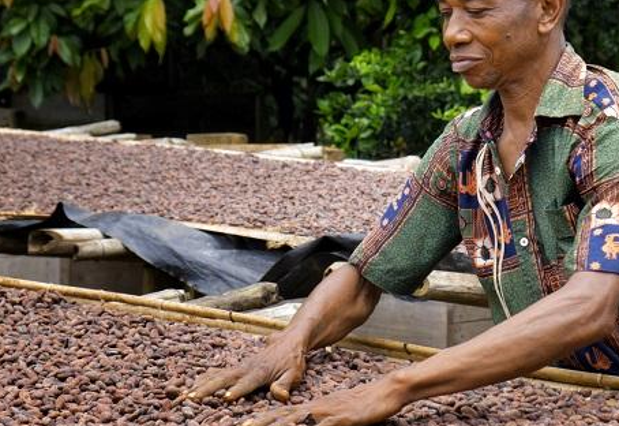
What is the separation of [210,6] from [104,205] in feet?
8.92

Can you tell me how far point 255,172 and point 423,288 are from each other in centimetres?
209

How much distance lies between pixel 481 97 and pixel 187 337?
14.1 feet

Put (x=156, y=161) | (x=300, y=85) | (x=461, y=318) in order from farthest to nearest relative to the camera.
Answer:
(x=300, y=85), (x=156, y=161), (x=461, y=318)

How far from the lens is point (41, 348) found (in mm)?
2836

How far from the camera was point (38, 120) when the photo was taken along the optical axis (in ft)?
29.7

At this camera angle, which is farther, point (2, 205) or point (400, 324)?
point (2, 205)

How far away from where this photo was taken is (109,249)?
426cm

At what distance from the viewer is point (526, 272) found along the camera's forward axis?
2559 millimetres

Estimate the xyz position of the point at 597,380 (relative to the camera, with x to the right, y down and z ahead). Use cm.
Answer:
(47, 27, 247)

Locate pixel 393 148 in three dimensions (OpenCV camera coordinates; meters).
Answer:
(0.40, -0.31, 7.30)

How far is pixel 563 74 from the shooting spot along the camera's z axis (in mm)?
2466

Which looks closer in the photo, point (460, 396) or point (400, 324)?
point (460, 396)

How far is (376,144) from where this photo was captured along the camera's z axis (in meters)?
7.26

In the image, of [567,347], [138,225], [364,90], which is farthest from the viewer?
[364,90]

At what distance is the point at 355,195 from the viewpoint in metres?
5.16

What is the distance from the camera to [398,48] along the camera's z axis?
23.8ft

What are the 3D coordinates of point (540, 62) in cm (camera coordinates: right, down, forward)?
(38, -25, 247)

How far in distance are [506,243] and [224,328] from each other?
65cm

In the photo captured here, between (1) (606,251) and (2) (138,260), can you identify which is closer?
(1) (606,251)

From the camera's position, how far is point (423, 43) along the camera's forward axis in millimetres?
7349

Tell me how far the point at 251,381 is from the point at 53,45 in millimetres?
5849

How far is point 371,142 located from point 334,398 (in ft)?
16.2
